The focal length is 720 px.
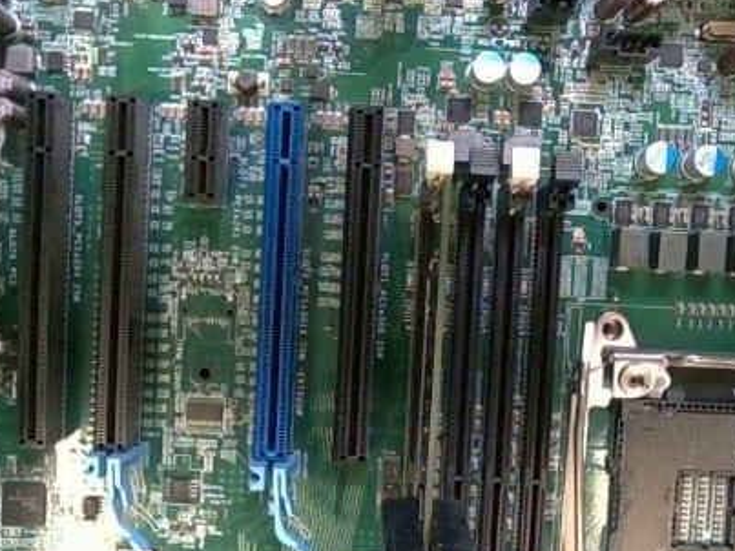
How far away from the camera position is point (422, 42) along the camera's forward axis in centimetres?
19.1

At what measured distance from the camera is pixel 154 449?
188 mm

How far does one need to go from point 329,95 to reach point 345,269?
0.045m

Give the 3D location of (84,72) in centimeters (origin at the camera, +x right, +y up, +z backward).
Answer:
(-7.3, 5.2, -18.8)

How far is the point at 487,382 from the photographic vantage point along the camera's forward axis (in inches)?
7.39

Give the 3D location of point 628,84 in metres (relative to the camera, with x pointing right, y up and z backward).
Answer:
(0.069, 0.050, -0.191)

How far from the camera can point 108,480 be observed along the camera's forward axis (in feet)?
0.569

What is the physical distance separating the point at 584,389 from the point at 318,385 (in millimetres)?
68

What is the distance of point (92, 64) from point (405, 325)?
106mm

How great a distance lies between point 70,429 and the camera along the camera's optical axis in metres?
0.187

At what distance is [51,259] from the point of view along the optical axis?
0.598 ft

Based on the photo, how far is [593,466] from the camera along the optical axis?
0.190 metres

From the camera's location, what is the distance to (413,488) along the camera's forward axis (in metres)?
0.188

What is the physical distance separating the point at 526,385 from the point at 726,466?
0.193 feet

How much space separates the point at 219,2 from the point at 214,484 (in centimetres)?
12.6

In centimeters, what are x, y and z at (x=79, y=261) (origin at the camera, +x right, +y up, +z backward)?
(-7.5, 0.3, -18.8)

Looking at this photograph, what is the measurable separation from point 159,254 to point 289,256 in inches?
1.38

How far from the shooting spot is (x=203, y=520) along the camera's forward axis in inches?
7.39
